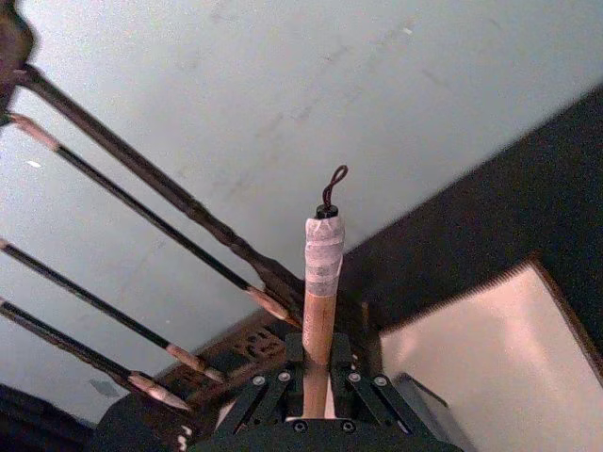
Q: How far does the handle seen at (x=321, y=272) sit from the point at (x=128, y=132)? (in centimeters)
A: The direct distance between the point at (x=128, y=132) and the handle seen at (x=321, y=272) works out to 37 cm.
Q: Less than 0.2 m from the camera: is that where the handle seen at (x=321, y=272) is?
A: Yes.
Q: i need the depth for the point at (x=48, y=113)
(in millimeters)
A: The point at (x=48, y=113) lies at roughly 414 mm from the camera.
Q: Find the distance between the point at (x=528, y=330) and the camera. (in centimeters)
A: From where the picture was taken, the point at (x=528, y=330) is about 24 cm away.
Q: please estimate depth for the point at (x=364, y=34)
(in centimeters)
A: The point at (x=364, y=34) has a depth from the camera of 33 cm.
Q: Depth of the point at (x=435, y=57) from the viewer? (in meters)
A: The distance between the lens and the point at (x=435, y=57) is 0.34 m.
